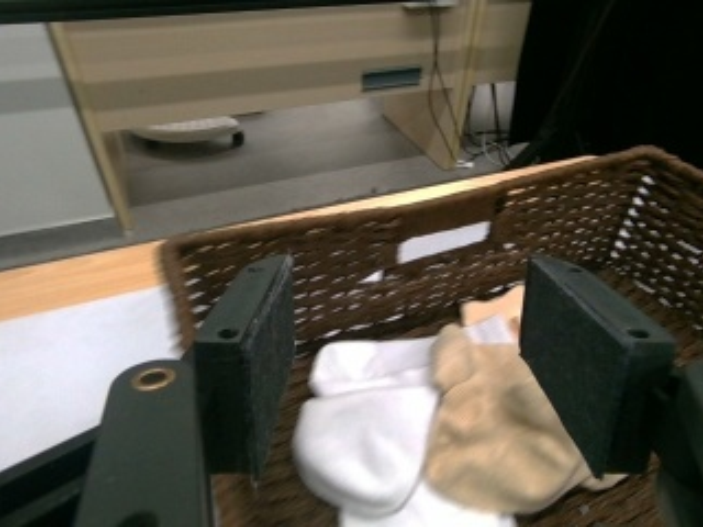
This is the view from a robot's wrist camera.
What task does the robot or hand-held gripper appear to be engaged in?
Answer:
It appears to be reaching into a basket to pick up or place a soft fabric item.
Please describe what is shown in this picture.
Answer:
Two dark gripper jaws are positioned over a brown woven basket holding white and beige fabric items, with a light-coloured desk and a grey floor in the background.
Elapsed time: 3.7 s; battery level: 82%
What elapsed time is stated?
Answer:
3.7 s
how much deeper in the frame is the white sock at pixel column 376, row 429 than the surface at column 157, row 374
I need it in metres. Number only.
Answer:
0.2
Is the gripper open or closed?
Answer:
The gripper is open.
